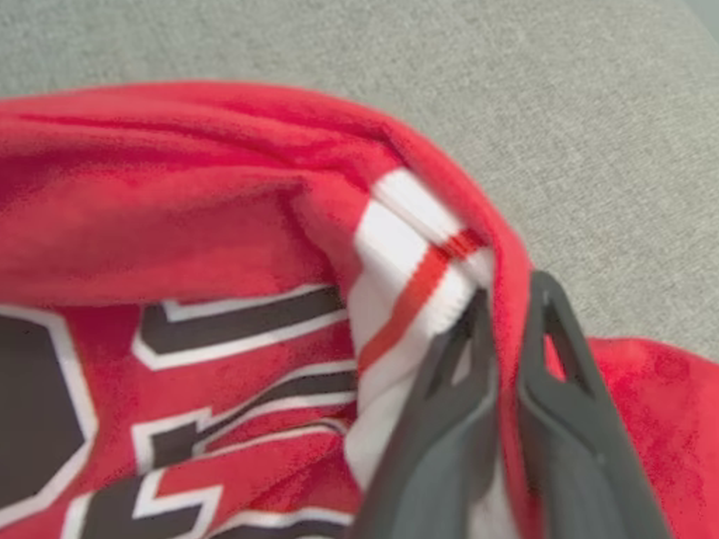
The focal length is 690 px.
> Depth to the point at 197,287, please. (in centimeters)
13.9 cm
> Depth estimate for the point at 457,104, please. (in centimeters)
21.6 cm
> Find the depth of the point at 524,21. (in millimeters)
246 mm
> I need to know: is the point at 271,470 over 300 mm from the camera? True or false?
false
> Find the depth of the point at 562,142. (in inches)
8.7 in
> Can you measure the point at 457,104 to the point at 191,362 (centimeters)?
11.7 cm
